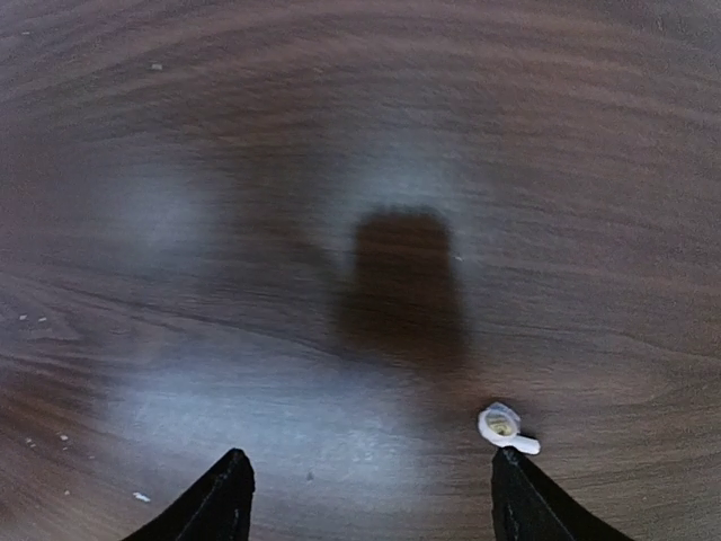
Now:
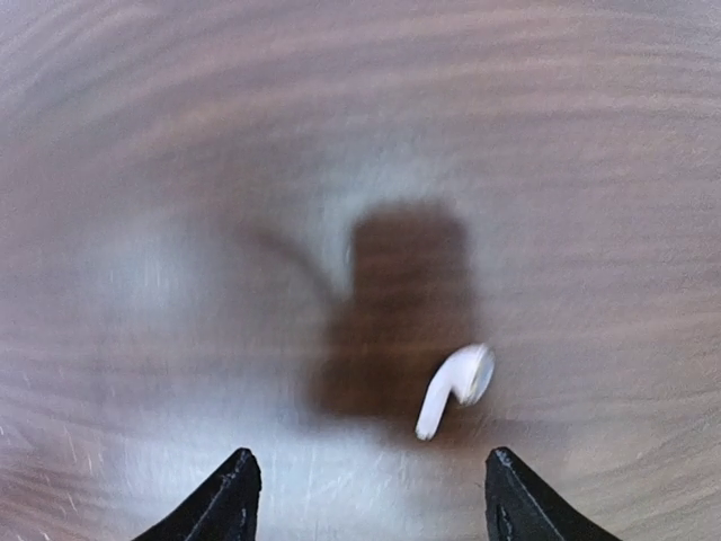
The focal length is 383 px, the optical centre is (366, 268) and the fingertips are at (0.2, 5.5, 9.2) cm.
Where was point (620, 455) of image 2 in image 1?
[635, 392]
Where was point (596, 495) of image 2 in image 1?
[611, 426]
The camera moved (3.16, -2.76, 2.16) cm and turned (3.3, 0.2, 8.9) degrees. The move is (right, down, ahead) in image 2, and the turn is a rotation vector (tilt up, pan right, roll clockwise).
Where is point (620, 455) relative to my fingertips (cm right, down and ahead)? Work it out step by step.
Match in image 1: (635, 392)
Lens distortion: too large to triangulate
Depth ≈ 11.2 cm
Right of the camera ≈ 9.8 cm
Down from the camera ≈ 7.2 cm
From the fingertips = (right, down, depth) - fingertips = (9.8, 7.2, 11.2) - (0.2, 5.5, 9.2) = (9.6, 1.7, 2.0) cm
Would closing now pinch that exact spot? no
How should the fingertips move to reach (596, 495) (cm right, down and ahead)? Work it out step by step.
Match in image 1: (611, 426)
Lens distortion: too large to triangulate
Depth ≈ 11.3 cm
Right of the camera ≈ 9.1 cm
Down from the camera ≈ 8.9 cm
From the fingertips = (right, down, depth) - fingertips = (9.1, 8.9, 11.3) - (0.2, 5.5, 9.2) = (8.9, 3.4, 2.1) cm
Would closing now pinch that exact spot? no
